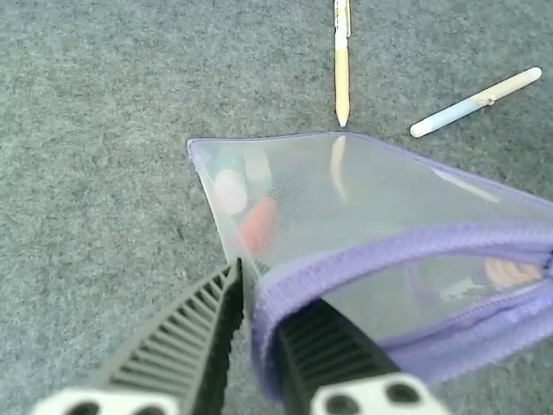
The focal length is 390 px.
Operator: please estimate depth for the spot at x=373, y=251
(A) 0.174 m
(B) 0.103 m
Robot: B
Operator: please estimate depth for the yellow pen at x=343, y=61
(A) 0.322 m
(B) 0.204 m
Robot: A
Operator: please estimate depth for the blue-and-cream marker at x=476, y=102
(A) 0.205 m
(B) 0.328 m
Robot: B
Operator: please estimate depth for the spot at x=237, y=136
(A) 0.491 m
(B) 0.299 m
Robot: B
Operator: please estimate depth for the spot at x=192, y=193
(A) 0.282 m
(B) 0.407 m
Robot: A
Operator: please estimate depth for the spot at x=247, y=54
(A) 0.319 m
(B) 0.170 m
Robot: A
